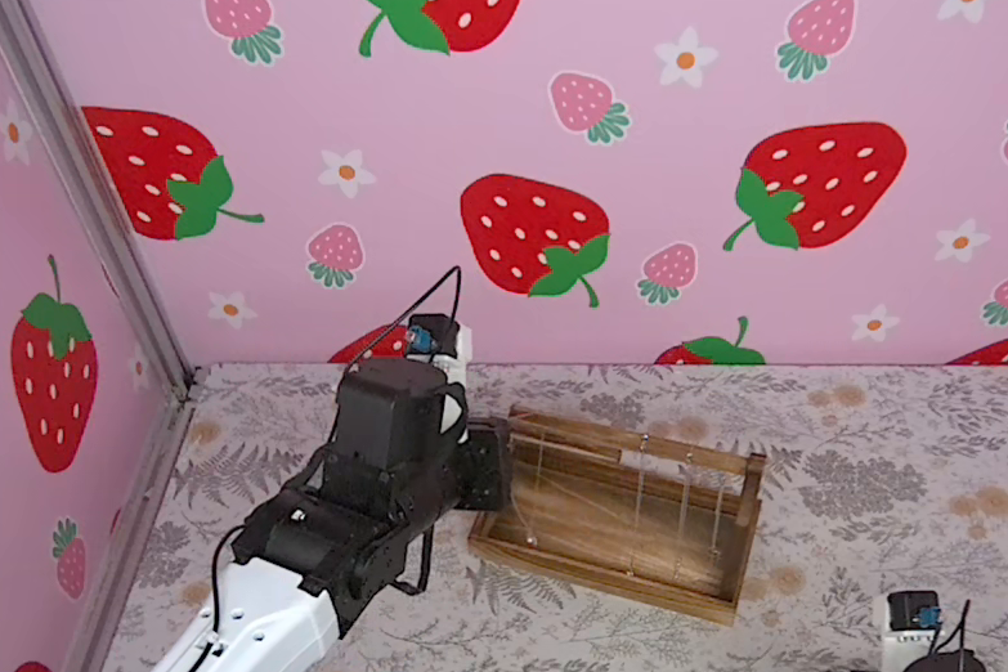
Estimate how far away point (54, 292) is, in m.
1.000
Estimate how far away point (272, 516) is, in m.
0.555
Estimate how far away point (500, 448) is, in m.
0.684
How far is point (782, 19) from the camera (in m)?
0.932
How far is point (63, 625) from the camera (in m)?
1.019
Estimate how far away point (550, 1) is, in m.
0.918
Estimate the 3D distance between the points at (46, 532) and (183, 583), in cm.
14.7
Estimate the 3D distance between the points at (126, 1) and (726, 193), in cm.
64.6
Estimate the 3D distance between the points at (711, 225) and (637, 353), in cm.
21.4
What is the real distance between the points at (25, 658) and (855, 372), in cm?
101.9
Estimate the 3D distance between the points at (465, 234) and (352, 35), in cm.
25.6
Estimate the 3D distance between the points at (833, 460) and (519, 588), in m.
0.423
